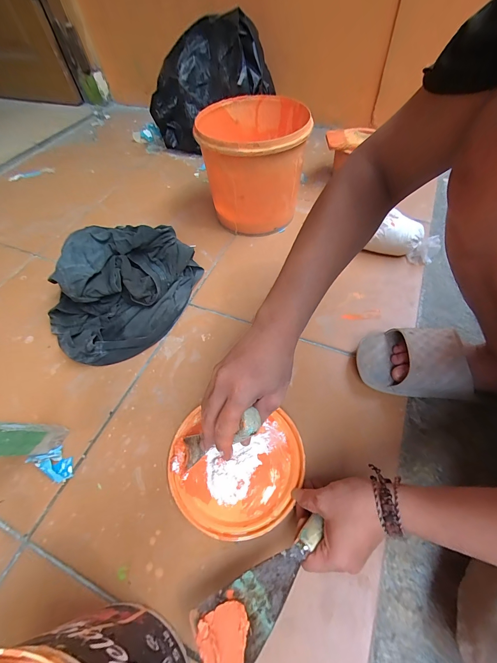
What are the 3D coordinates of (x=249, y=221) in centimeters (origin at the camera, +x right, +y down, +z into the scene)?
(0.2, -23.2, 62.1)

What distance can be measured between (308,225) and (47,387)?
1.548 feet

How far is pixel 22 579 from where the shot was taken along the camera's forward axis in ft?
1.115

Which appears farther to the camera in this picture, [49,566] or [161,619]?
[49,566]

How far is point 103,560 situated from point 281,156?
64.8cm

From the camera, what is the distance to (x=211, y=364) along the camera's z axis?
0.488 meters

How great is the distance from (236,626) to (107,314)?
0.472 m

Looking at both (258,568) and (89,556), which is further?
(89,556)

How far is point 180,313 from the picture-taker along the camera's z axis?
0.537 m

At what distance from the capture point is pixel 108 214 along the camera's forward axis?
74.5 cm

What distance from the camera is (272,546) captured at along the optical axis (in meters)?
0.340

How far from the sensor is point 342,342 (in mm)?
491

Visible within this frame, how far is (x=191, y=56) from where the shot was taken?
0.842 m

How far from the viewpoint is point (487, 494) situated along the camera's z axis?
0.822 feet

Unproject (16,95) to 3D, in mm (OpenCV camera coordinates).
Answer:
(-1067, -1083, 1348)

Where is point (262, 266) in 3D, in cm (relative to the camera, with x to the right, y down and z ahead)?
(3.0, -13.6, 61.4)

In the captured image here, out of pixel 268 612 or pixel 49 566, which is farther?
pixel 49 566

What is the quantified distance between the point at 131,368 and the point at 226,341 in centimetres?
16.2

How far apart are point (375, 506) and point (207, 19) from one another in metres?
1.175

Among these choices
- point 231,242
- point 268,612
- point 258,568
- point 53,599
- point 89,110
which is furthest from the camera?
point 89,110

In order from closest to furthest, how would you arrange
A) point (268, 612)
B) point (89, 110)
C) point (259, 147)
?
1. point (268, 612)
2. point (259, 147)
3. point (89, 110)

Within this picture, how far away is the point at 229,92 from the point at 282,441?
2.945 feet

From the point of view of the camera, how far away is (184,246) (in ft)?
1.940
